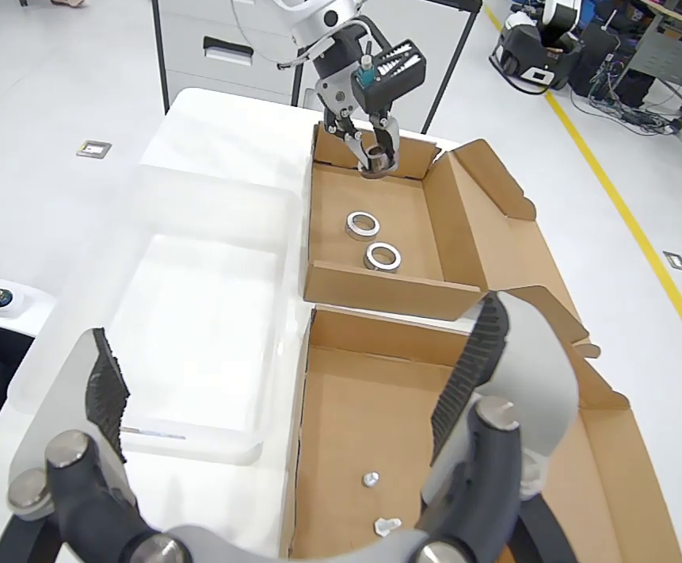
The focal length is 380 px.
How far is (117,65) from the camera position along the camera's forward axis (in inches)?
84.61

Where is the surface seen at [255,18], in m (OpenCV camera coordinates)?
(-0.210, -0.623, 0.913)

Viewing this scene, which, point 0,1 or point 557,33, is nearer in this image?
point 0,1

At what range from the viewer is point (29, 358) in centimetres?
34.2

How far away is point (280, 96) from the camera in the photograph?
103.9cm

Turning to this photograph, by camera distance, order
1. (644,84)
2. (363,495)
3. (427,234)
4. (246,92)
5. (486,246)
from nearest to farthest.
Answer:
(363,495) < (486,246) < (427,234) < (246,92) < (644,84)

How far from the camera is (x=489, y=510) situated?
0.215 feet

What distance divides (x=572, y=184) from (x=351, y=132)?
2.388 metres

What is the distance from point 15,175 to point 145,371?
1.681m

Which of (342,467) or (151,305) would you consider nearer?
(342,467)

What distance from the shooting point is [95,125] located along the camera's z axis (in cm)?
176.3

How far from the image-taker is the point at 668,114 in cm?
379.3

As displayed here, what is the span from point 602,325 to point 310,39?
1.762 metres

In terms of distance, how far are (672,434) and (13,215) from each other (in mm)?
2619

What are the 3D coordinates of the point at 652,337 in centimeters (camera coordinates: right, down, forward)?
(136.4, 24.7, 171.5)

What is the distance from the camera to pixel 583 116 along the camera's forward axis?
3177 millimetres

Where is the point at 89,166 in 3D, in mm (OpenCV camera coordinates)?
(-1117, -506, 1588)

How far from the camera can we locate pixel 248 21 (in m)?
0.915

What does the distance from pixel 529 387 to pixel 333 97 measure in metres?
0.444

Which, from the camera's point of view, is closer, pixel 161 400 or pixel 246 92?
pixel 161 400

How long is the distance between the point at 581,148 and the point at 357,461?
3.100m

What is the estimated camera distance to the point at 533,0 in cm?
399.2

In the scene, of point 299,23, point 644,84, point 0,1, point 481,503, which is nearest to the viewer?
point 481,503
